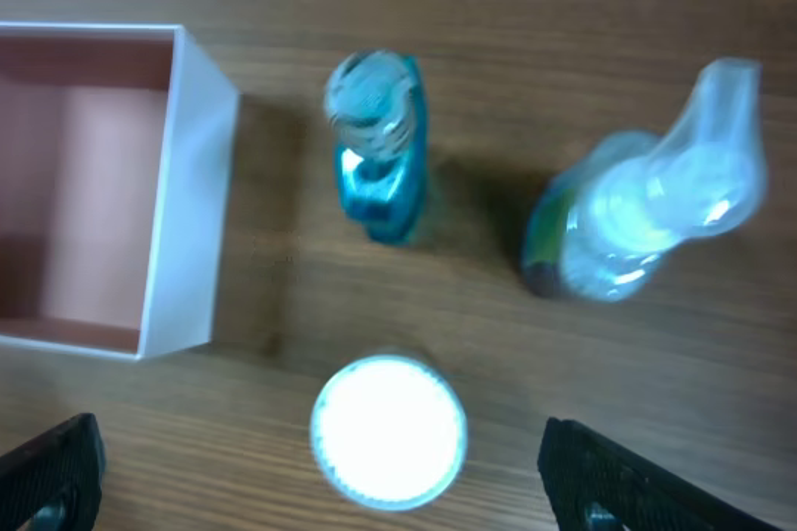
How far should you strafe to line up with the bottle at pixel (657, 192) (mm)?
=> 111mm to the right, roughly.
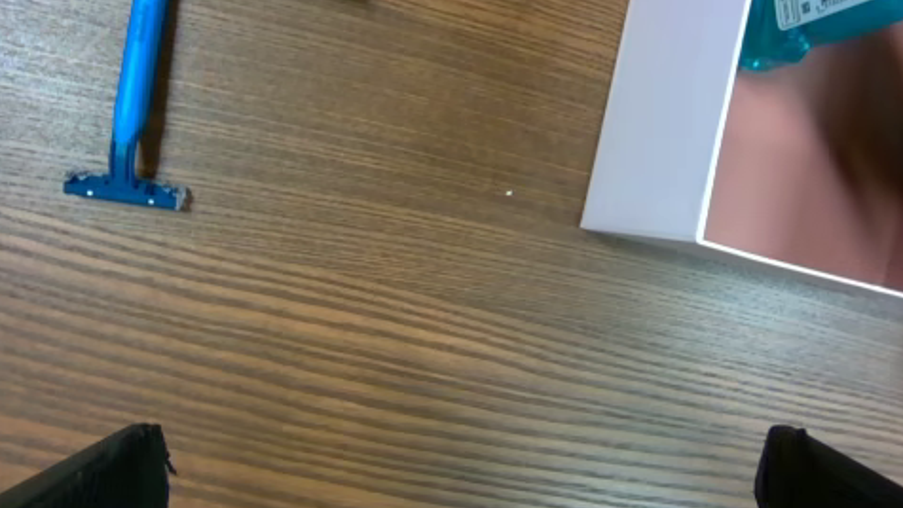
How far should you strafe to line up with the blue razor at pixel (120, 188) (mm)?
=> 134mm to the left, roughly.
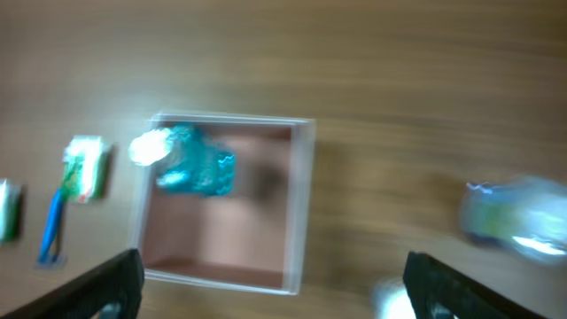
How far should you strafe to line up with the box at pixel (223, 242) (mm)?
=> 83mm to the left, roughly.
